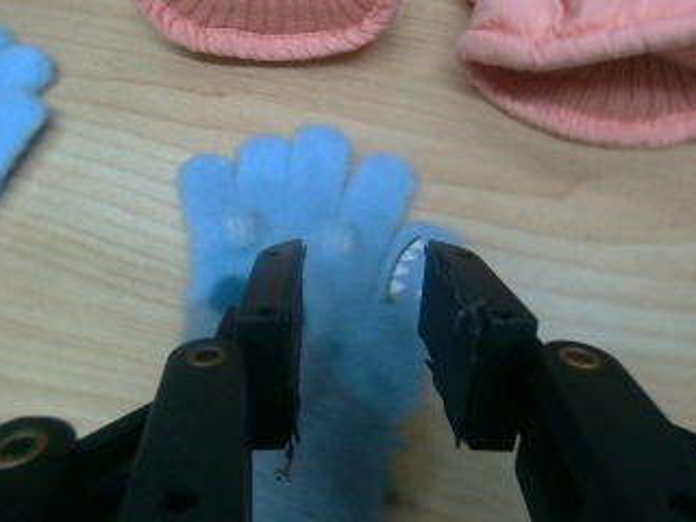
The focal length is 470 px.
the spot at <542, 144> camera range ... 6.7in
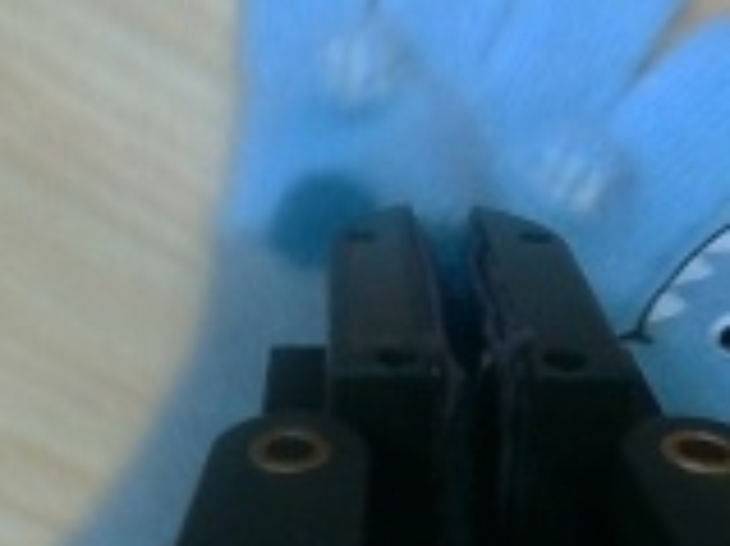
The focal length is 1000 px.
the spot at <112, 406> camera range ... 4.7in
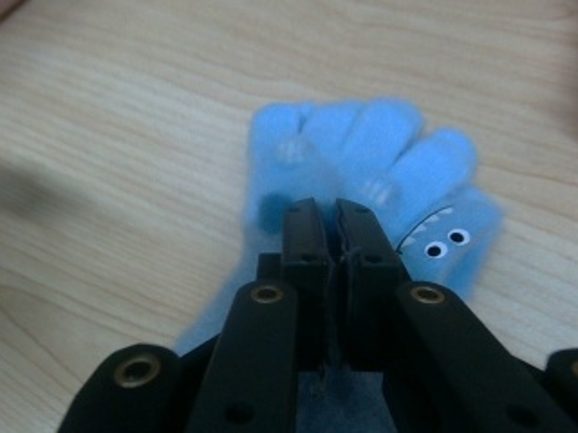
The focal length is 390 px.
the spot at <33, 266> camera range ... 5.6in
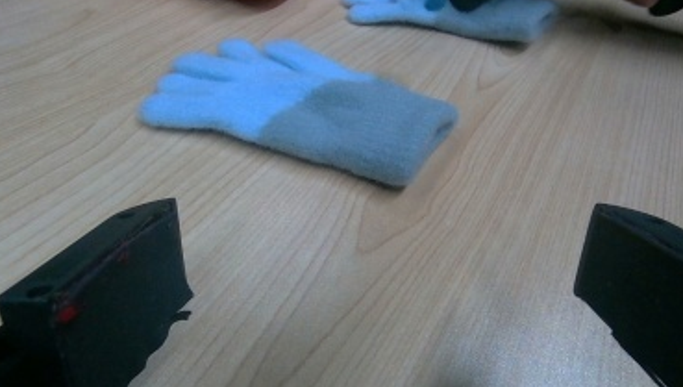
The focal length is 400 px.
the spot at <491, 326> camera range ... 5.0in
